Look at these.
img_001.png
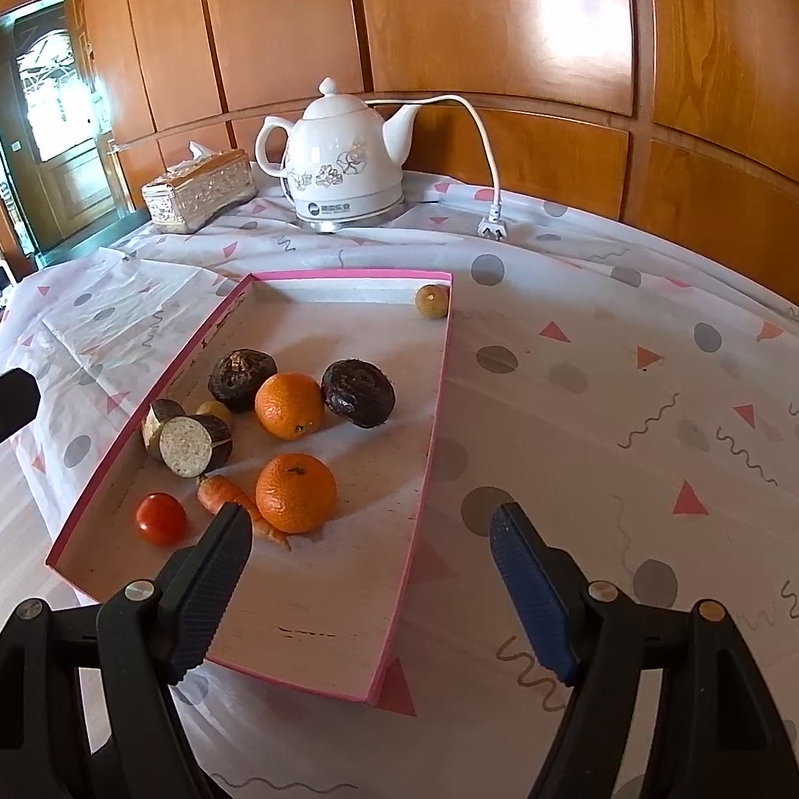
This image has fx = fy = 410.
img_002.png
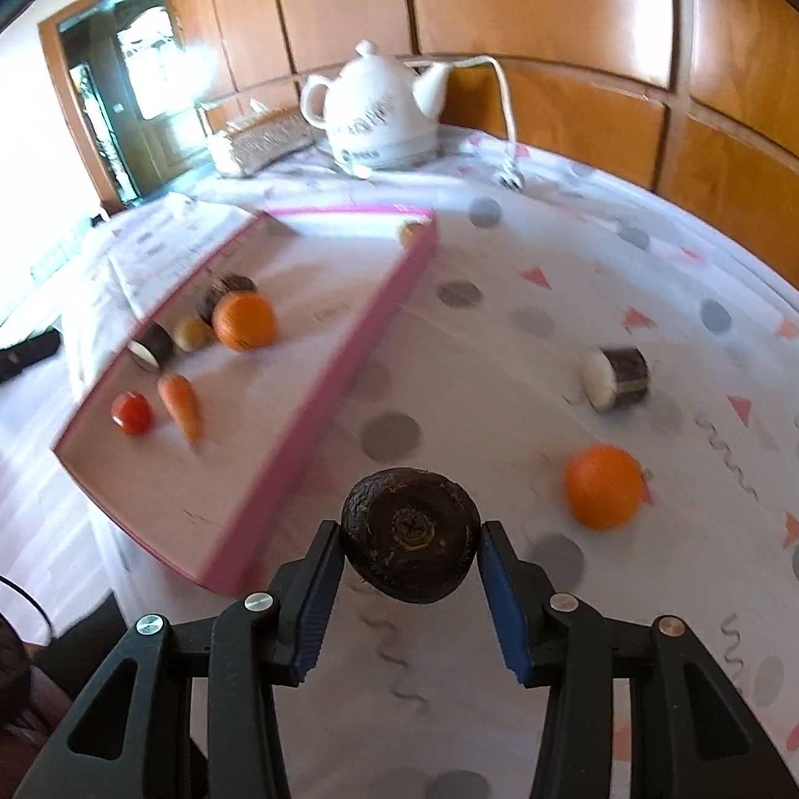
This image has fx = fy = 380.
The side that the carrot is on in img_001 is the left.
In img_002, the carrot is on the left.
